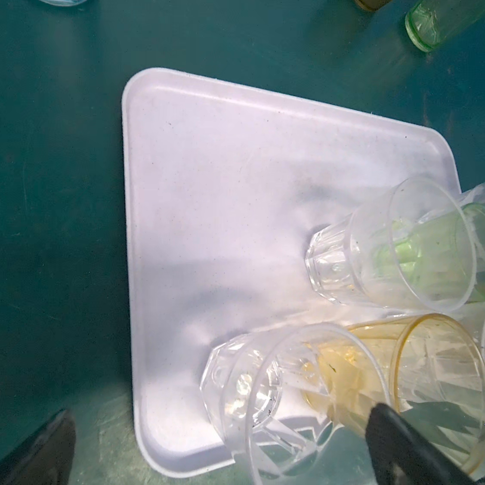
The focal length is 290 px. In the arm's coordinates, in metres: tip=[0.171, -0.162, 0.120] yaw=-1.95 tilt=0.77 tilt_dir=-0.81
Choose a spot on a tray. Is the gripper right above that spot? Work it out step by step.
Tray: at (248, 166)
Where the gripper would land: (156, 369)
Gap right in the picture ~ 0.070 m
Gap up in the picture ~ 0.148 m
Picture right, in the arm's axes = (cos(yaw), sin(yaw)) = (cos(-1.95), sin(-1.95)) = (-0.370, -0.929)
Picture up, in the arm's axes = (-sin(yaw), cos(yaw)) = (0.929, -0.370)
Move = gap right * picture right + gap up * picture up = 0.070 * (-0.370, -0.929) + 0.148 * (0.929, -0.370) = (0.112, -0.120) m
Goal = tip + move = (0.171, -0.162) + (0.112, -0.120) = (0.283, -0.282) m
Distance to move = sqrt(0.112**2 + (-0.120)**2) = 0.164 m
Lined up (within 0.02 m)? 0.164 >= 0.02, so no
